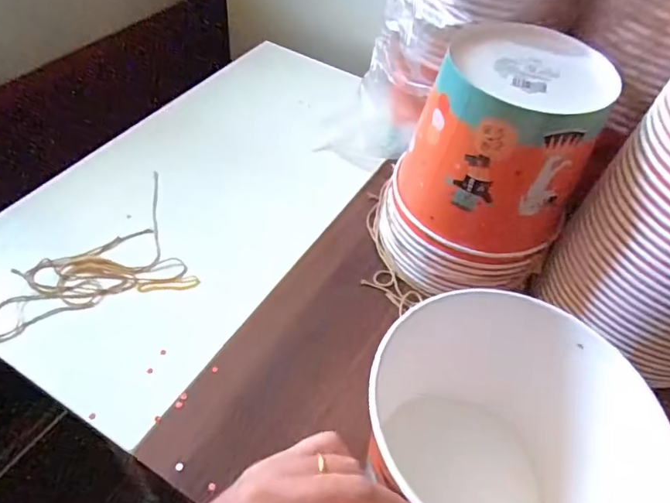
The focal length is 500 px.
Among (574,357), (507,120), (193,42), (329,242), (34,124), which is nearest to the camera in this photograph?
(574,357)

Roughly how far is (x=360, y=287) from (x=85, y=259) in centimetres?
27.4

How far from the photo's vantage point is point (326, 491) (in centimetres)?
20.6

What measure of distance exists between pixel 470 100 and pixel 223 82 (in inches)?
17.45

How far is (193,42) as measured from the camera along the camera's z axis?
0.949 m

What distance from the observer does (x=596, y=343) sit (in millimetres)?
319

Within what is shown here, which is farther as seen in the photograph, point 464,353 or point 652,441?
point 464,353

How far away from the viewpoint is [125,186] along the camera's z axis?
0.638 m

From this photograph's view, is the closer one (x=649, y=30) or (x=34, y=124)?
(x=649, y=30)

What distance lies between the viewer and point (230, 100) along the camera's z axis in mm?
722

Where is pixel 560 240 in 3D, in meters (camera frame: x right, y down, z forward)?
(0.215, -0.010, 0.484)

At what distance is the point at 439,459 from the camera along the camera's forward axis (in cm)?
35.1

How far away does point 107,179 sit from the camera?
0.617 metres

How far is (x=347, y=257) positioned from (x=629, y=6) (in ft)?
1.056

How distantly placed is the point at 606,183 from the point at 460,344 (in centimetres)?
21.4

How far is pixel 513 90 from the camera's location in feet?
1.253

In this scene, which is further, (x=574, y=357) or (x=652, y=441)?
(x=574, y=357)

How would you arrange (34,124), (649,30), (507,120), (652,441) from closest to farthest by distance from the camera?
(652,441)
(507,120)
(649,30)
(34,124)

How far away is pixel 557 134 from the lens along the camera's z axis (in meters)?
0.370

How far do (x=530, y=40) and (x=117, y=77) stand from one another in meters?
0.704

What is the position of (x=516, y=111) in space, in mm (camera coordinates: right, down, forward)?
(130, -101, 367)

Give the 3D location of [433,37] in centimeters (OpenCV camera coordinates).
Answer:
(9.1, -19.8, 47.3)

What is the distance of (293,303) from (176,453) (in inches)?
6.45
